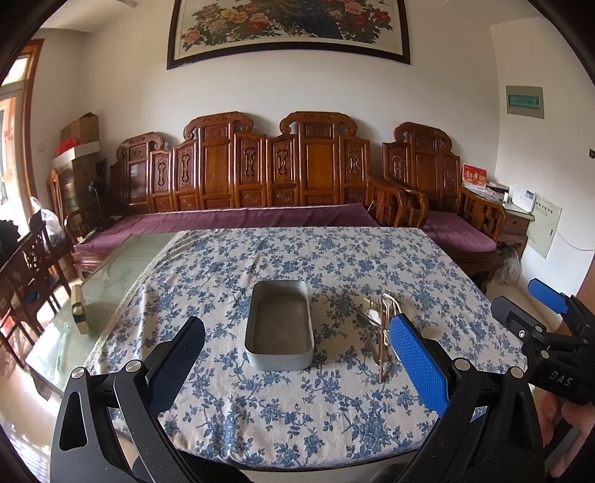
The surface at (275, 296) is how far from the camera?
54.4 centimeters
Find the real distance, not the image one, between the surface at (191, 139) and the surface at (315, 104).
90.1 centimeters
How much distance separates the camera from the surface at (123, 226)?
127.3 centimeters
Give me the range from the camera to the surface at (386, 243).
79.8 centimeters
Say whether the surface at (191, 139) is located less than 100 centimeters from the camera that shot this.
no
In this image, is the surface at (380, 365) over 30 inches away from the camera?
no
